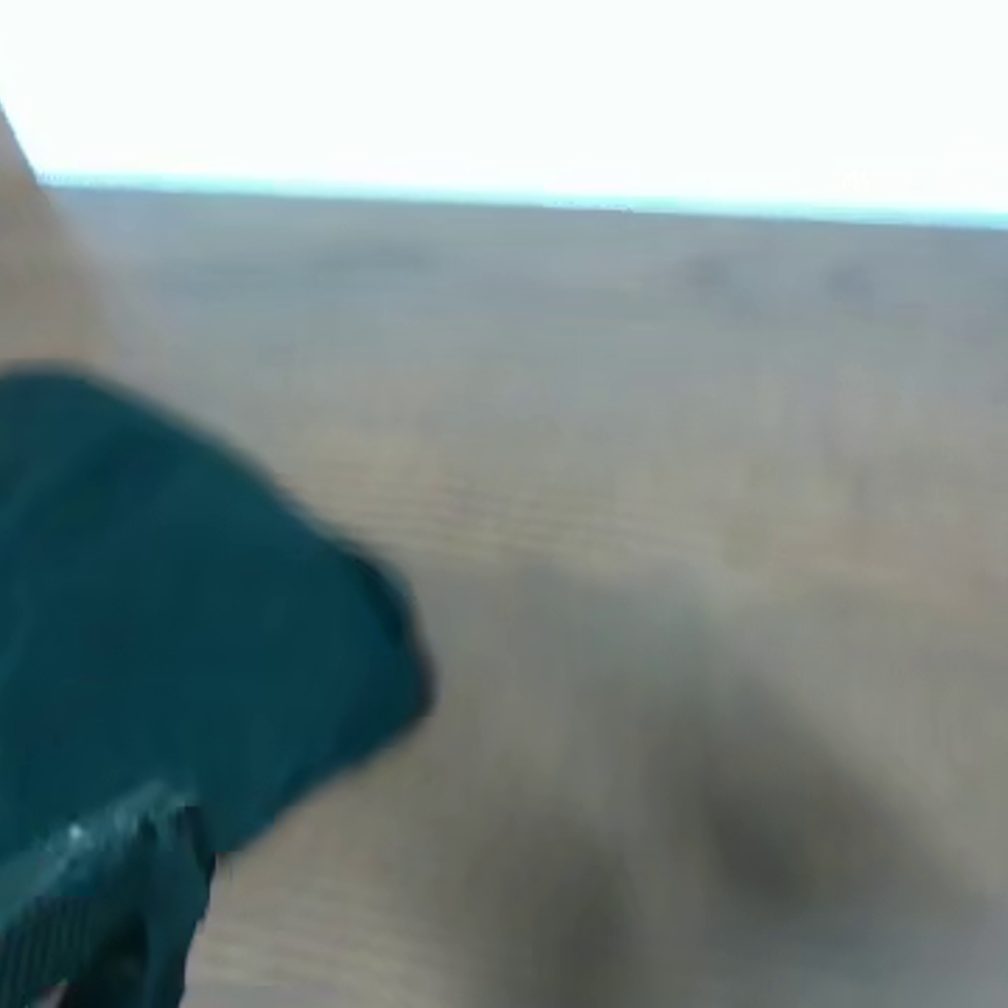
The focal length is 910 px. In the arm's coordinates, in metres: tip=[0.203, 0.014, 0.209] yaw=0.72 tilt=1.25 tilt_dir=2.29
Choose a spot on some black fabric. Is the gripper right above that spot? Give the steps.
Black fabric: at (144, 634)
Where the gripper would land: below the image
Offset right in the image: about -0.172 m
Offset up in the image: about 0.150 m
Image right, in the arm's axes = (cos(yaw), sin(yaw)) = (cos(0.72), sin(0.72)) = (0.752, 0.659)
Image up, in the arm's axes = (-sin(yaw), cos(yaw)) = (-0.659, 0.752)
Move = offset right * image right + offset up * image up = -0.172 * (0.752, 0.659) + 0.150 * (-0.659, 0.752) = (-0.228, -0.001) m
New position = tip + move = (0.203, 0.014) + (-0.228, -0.001) = (-0.025, 0.013) m
Length of the move = sqrt((-0.228)^2 + (-0.001)^2) = 0.228 m
Lined up (within 0.02 m)? 0.228 >= 0.02, so no
